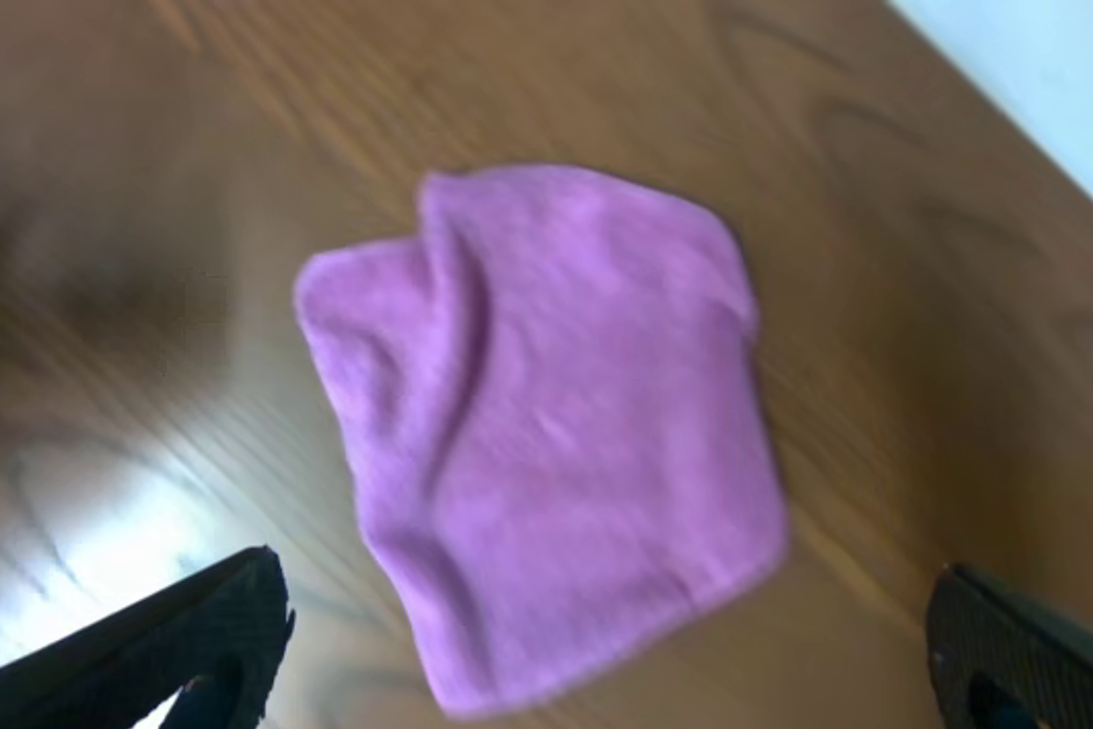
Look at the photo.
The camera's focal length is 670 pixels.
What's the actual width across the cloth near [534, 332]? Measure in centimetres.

23.4 cm.

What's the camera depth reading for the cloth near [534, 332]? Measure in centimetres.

39.6 cm.

